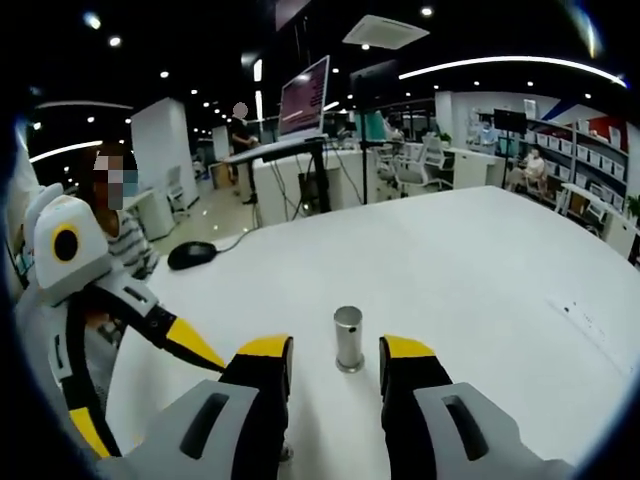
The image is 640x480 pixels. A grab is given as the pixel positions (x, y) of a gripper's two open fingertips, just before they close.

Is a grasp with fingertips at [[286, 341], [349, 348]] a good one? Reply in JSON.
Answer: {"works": false, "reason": "finger_hits_object"}

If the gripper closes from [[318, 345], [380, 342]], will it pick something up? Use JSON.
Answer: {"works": true}

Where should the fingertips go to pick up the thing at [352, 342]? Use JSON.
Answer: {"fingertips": [[322, 343], [376, 340]]}

